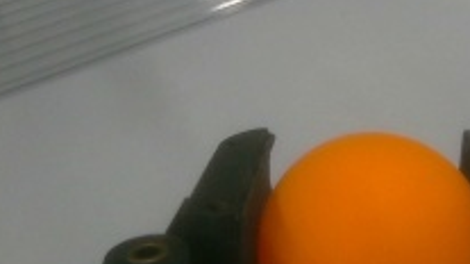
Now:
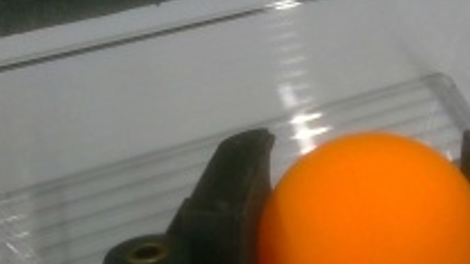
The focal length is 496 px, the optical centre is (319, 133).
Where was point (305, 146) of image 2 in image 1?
out of view
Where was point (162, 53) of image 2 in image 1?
out of view
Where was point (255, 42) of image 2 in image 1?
out of view
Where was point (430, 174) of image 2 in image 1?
on the gripper
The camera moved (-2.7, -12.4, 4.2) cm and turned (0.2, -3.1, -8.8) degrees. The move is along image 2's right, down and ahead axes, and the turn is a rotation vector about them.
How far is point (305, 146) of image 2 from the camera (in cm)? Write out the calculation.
Match in image 1: out of view, so can't triangulate
Depth ≈ 24.9 cm
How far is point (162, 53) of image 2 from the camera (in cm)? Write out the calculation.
Match in image 1: out of view, so can't triangulate
Depth ≈ 20.2 cm
